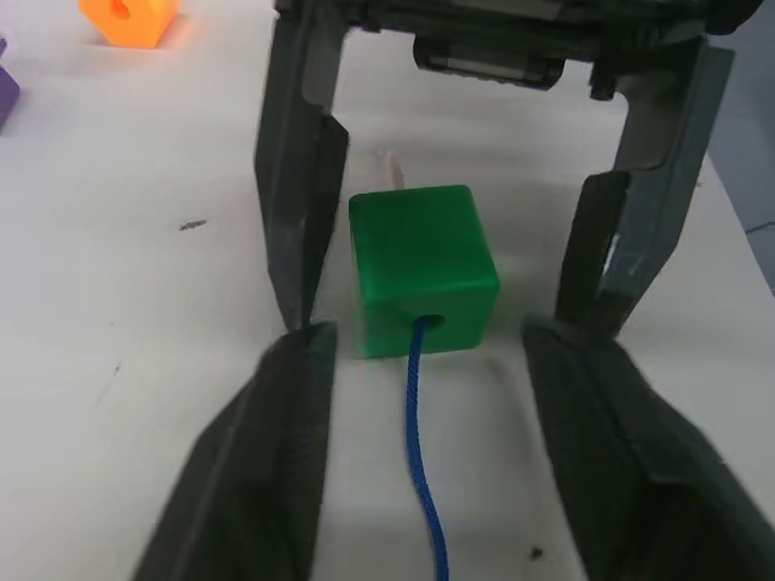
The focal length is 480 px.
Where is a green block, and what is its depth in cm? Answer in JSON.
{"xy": [424, 259], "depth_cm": 9.8}
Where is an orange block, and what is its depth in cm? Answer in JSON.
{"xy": [130, 23], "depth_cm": 18.8}
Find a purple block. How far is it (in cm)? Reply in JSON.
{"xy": [9, 87], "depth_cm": 16.9}
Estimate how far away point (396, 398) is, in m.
0.110
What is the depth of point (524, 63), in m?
0.112
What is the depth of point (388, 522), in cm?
9.3
